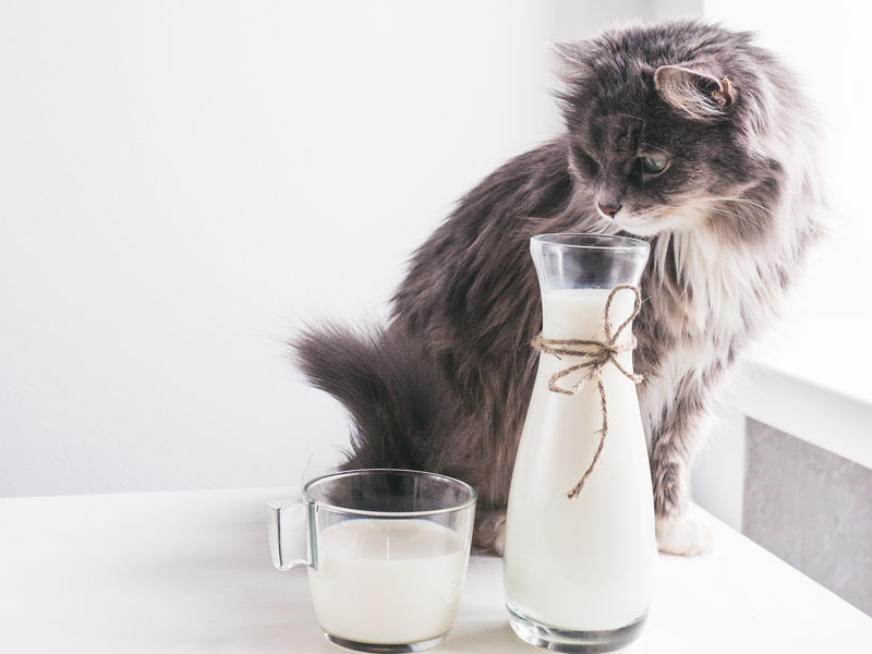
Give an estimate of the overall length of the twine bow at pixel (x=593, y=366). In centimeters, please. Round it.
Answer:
12 centimeters
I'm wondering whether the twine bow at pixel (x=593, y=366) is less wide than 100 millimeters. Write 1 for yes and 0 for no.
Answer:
1
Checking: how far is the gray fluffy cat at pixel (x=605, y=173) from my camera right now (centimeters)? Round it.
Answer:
84 centimeters
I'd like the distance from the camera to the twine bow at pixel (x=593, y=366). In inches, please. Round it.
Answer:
30 inches
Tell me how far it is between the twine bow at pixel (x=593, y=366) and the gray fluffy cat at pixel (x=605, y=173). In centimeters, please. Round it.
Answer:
14 centimeters
